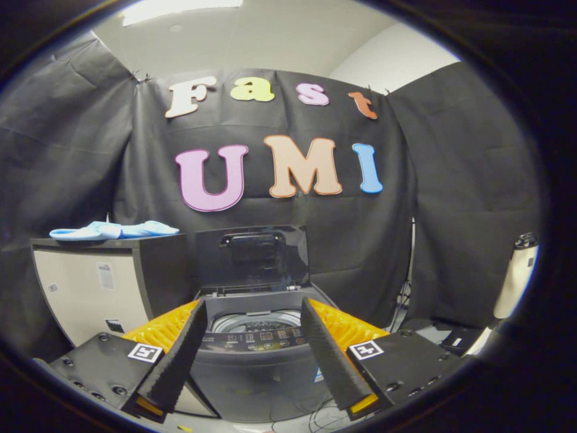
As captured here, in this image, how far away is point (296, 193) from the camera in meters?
0.79

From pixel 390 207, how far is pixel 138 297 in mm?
1062

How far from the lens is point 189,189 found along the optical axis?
2.222ft

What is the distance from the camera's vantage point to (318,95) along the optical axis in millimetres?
891

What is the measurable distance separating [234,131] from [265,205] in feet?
1.28

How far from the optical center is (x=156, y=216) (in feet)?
2.08

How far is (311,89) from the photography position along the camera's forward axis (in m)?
0.88

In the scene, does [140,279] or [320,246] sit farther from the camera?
[320,246]

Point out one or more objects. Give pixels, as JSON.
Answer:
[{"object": "grey top-loading washing machine", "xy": [253, 355]}, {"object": "beige cabinet", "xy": [91, 288]}]

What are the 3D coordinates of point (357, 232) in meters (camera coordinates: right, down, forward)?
(0.317, 0.079, 0.860)

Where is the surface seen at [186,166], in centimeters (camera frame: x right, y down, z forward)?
(-39.5, -23.1, 67.9)

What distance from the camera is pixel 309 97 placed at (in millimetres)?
873

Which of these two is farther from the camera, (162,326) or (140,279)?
(140,279)

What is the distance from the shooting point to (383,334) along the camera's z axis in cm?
8.7

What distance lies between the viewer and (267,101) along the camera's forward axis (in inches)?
31.58

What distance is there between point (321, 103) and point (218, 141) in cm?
60.6

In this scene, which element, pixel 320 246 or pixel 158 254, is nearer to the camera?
pixel 158 254

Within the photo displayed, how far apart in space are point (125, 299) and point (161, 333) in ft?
1.02
